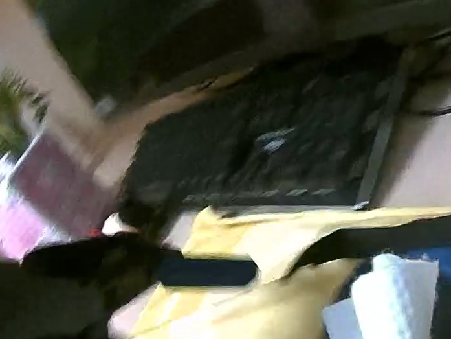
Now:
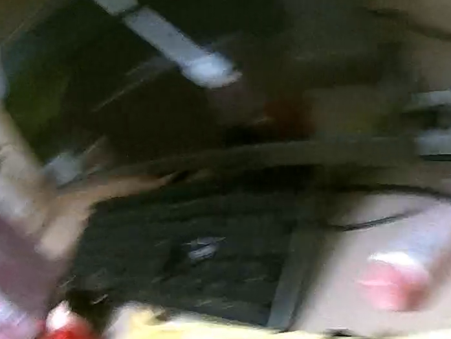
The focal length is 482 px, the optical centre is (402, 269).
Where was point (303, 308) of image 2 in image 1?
[385, 188]
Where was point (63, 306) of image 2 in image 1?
[117, 217]
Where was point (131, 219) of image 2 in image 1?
[191, 127]
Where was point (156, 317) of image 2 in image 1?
[221, 217]
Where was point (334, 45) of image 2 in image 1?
out of view
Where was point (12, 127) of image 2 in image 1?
[61, 58]
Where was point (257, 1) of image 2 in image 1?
out of view
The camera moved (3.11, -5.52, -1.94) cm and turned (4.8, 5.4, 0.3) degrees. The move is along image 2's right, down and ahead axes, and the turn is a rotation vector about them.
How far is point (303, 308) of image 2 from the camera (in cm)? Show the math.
Match in image 1: (385, 188)
Lens distortion: small
With the camera's turn undone = (385, 188) rotated by (-4.8, -5.4, -0.3) degrees = (339, 229)
Parallax in y = 229 - 308 = -79 px
Pixels from centre = 229 - 269 = -40 px
Depth = (focal length × move down - pixels from centre × move ahead) / parallax = (482 × (-5.52) - (-40) × (-1.94)) / (-79) = (-2660.64 - 77.6) / (-79) = -2738.24 / (-79) = 34.7 cm
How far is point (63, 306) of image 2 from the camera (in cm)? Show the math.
Match in image 1: (117, 217)
Lens distortion: too large to triangulate
Estimated depth ≈ 41.1 cm
